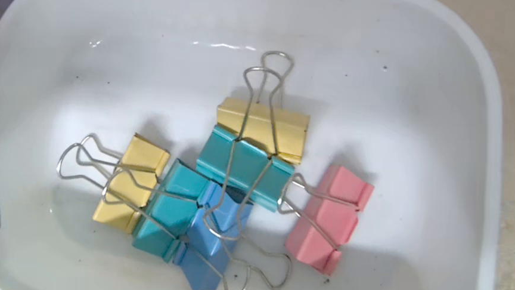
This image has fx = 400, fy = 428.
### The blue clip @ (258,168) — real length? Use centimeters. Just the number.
4.9

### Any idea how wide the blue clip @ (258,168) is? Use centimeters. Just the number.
2.5

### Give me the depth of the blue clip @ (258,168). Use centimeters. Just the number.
22.6

